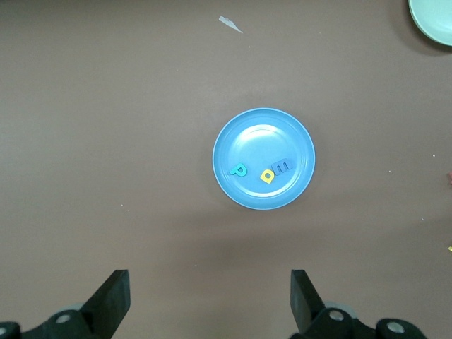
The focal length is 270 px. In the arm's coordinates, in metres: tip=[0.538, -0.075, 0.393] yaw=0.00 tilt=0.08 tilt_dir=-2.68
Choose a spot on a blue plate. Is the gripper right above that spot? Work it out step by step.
Blue plate: at (264, 153)
Going straight down, the gripper lands at: (237, 179)
Offset right in the picture ~ 0.054 m
Offset up in the picture ~ 0.051 m
Picture right, in the arm's axes = (cos(yaw), sin(yaw)) = (cos(0.00), sin(0.00)) = (1.000, 0.000)
Picture up, in the arm's axes = (-sin(yaw), cos(yaw)) = (0.000, 1.000)
Move = offset right * picture right + offset up * picture up = 0.054 * (1.000, 0.000) + 0.051 * (0.000, 1.000) = (0.054, 0.051) m
New position = tip + move = (0.538, -0.075) + (0.054, 0.051) = (0.592, -0.024) m
Distance to move = sqrt(0.054**2 + 0.051**2) = 0.074 m
Lined up (within 0.02 m)? 0.074 >= 0.02, so no
